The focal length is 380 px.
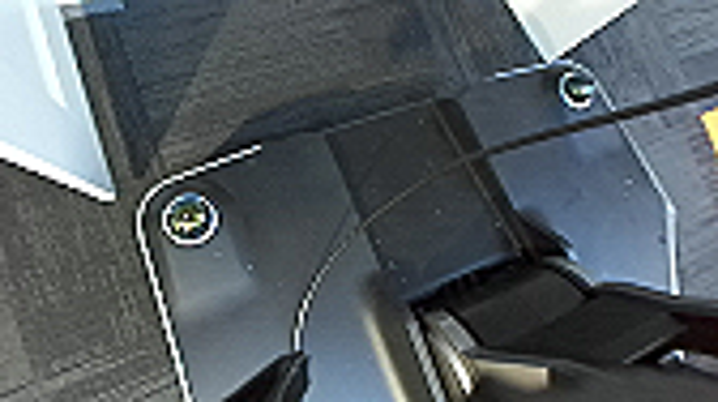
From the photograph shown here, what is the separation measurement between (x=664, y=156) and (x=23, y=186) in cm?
133.3

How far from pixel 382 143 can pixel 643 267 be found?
384 mm

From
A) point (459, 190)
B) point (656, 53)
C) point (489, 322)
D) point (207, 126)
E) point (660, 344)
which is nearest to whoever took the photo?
point (660, 344)

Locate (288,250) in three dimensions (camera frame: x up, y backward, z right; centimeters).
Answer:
(-4.2, -42.5, -7.2)

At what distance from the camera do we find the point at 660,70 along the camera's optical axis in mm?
976

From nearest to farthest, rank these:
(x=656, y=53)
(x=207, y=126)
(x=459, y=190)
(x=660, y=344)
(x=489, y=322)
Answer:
(x=660, y=344) < (x=489, y=322) < (x=459, y=190) < (x=207, y=126) < (x=656, y=53)

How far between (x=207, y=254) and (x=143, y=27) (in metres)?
0.528

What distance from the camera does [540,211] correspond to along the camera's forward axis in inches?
19.60

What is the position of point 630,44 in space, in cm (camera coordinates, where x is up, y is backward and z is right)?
(42.3, -96.6, 70.1)

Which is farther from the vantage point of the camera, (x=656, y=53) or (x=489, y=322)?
(x=656, y=53)

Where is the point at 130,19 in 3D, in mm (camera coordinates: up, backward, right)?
(349, -691, -404)

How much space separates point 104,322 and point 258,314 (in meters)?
0.375

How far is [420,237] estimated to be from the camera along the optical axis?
487mm

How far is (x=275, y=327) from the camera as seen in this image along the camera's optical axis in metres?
0.401

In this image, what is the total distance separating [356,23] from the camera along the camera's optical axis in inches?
31.61

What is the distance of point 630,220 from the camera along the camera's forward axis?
1.711 ft

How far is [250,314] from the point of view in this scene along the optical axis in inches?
15.74

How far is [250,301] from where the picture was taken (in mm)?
403

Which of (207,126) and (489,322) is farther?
(207,126)

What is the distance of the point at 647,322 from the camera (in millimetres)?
272

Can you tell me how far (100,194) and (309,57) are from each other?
45.1 cm

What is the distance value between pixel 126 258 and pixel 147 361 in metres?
0.171

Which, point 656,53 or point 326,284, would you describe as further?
point 656,53
